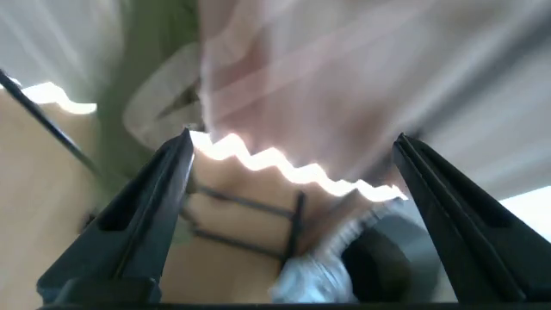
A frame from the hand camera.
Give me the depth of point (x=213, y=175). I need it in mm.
1052 millimeters, roughly.
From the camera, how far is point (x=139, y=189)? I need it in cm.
Looks like 11.6 centimeters.
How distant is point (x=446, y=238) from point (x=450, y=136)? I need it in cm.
It's about 79.7 centimeters.
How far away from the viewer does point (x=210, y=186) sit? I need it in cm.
Estimated at 103.7 centimeters.
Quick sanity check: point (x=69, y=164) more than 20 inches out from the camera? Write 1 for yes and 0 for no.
1
